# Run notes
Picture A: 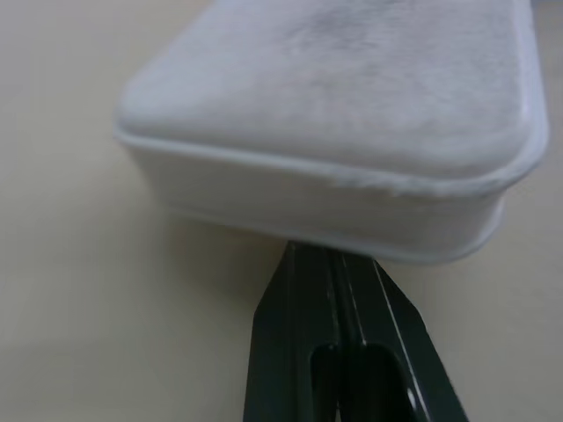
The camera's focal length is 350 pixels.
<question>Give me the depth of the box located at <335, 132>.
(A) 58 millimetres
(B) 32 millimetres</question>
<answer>A</answer>
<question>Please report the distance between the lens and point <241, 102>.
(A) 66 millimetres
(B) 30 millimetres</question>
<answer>A</answer>
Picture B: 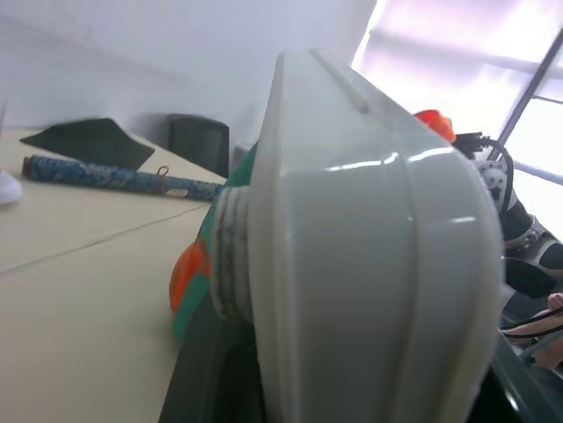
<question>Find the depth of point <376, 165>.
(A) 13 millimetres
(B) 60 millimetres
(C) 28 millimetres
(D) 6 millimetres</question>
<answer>B</answer>
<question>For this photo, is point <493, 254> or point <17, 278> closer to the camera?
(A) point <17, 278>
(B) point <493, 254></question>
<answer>B</answer>
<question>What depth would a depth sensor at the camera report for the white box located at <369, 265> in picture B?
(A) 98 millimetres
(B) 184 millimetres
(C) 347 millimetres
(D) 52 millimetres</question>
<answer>D</answer>
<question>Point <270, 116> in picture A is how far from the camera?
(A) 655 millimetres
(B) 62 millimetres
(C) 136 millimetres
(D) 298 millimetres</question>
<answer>B</answer>
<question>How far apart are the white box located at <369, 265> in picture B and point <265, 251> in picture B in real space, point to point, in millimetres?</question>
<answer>16 millimetres</answer>
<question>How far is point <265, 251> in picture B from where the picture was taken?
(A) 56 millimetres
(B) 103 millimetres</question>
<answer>A</answer>
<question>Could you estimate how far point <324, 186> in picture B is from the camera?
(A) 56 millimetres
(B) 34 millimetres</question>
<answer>A</answer>
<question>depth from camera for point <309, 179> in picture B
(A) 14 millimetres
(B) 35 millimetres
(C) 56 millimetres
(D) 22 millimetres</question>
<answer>C</answer>
